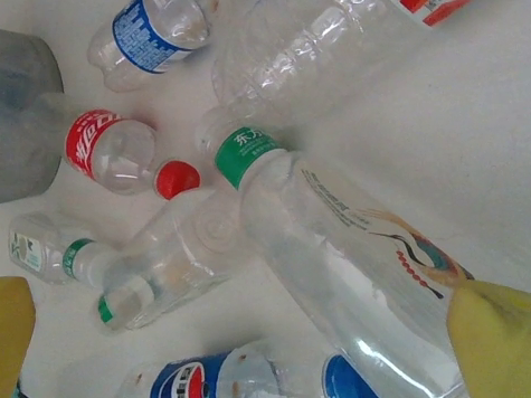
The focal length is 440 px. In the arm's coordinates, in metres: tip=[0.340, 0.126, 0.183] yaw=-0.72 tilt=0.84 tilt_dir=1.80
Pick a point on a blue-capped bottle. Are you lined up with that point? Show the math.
Blue-capped bottle: pixel (171, 19)
Spot straight below the gripper: (470, 207)
Error right in the image ≈ -0.173 m
Error up in the image ≈ 0.113 m
Image right, in the arm's axes = (cos(yaw), sin(yaw)) = (cos(-0.72), sin(-0.72)) = (0.752, -0.659)
Image up, in the arm's axes = (-sin(yaw), cos(yaw)) = (0.659, 0.752)
Move = error right × image right + error up × image up = -0.173 × (0.752, -0.659) + 0.113 × (0.659, 0.752) = (-0.056, 0.199) m
New position = tip + move = (0.340, 0.126) + (-0.056, 0.199) = (0.284, 0.325) m
Length of the move = √((-0.056)² + 0.199²) = 0.207 m
Lined up (within 0.02 m)? 0.207 ≥ 0.02, so no
